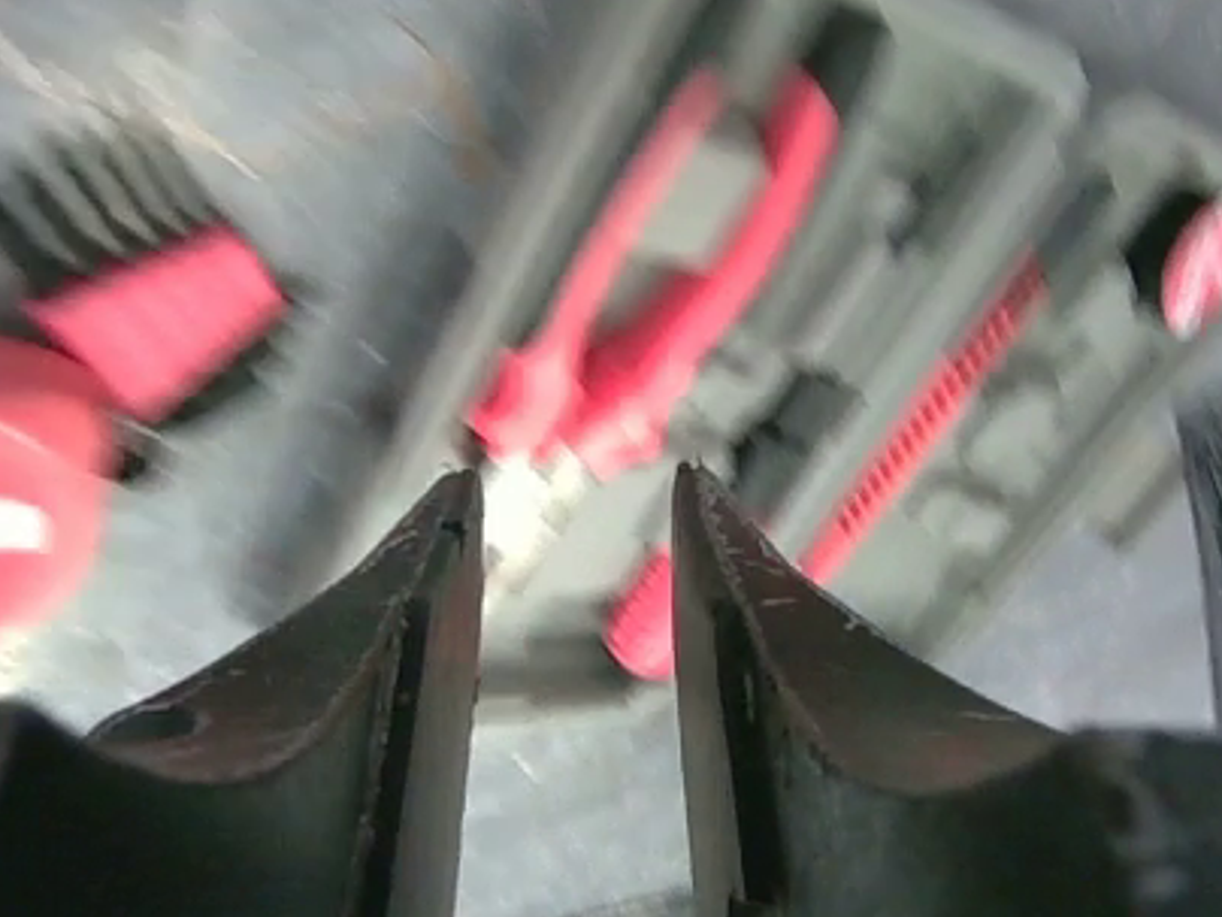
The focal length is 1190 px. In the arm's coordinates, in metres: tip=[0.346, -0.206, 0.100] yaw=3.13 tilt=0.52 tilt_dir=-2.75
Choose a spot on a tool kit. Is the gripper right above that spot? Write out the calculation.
Tool kit: pixel (830, 240)
Where the gripper would land: (344, 187)
Offset right in the picture ~ 0.103 m
Offset up in the picture ~ -0.035 m
Picture right, in the arm's axes = (cos(yaw), sin(yaw)) = (cos(3.13), sin(3.13)) = (-1.000, 0.012)
Picture up, in the arm's axes = (-sin(yaw), cos(yaw)) = (-0.012, -1.000)
Move = offset right * picture right + offset up * picture up = 0.103 * (-1.000, 0.012) + (-0.035) * (-0.012, -1.000) = (-0.103, 0.036) m
New position = tip + move = (0.346, -0.206) + (-0.103, 0.036) = (0.243, -0.170) m
Length of the move = sqrt((-0.103)**2 + 0.036**2) = 0.109 m
Lined up (within 0.02 m)? 0.109 >= 0.02, so no
